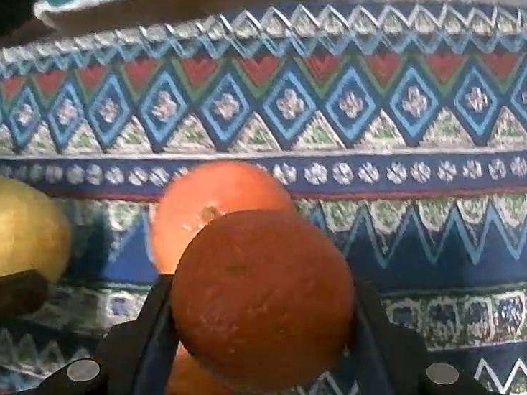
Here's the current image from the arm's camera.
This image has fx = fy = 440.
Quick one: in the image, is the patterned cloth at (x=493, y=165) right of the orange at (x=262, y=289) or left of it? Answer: right
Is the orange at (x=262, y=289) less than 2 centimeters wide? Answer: nope
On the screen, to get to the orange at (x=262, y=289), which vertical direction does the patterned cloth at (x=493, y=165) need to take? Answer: down
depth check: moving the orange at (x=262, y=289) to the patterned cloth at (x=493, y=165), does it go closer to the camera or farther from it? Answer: farther
